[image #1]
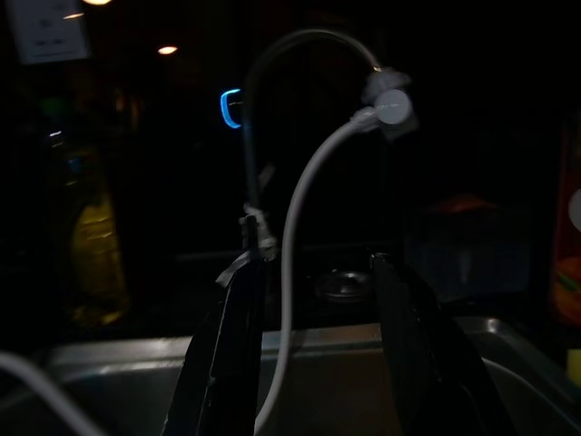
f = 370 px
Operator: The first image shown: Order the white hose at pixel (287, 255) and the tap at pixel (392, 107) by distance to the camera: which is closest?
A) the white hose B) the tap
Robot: B
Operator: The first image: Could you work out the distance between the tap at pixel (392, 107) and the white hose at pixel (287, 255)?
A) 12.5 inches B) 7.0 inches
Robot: B
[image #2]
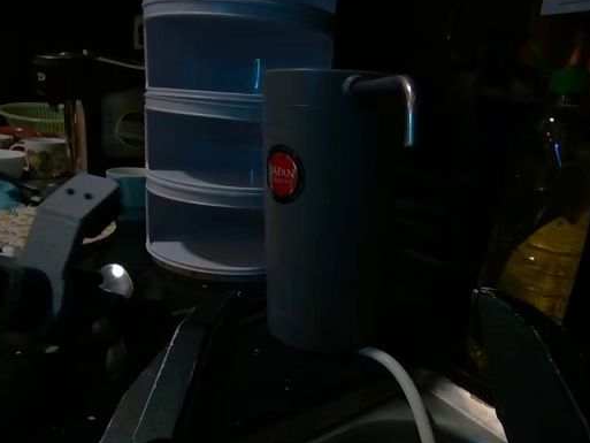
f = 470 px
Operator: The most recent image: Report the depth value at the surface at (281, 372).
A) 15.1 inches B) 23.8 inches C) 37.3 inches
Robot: A
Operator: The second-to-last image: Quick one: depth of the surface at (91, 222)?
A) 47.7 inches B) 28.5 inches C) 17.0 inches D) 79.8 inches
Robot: C
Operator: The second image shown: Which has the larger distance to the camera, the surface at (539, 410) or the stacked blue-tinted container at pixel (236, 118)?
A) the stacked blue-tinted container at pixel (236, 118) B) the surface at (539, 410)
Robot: A
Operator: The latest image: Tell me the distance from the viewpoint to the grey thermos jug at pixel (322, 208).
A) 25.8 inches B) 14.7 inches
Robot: B
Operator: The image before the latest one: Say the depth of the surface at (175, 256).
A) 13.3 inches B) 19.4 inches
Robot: B
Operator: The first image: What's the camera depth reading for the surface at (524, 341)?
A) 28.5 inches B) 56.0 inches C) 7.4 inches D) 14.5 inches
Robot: D
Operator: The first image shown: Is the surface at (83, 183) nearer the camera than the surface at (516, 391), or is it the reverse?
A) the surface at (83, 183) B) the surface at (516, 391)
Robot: B
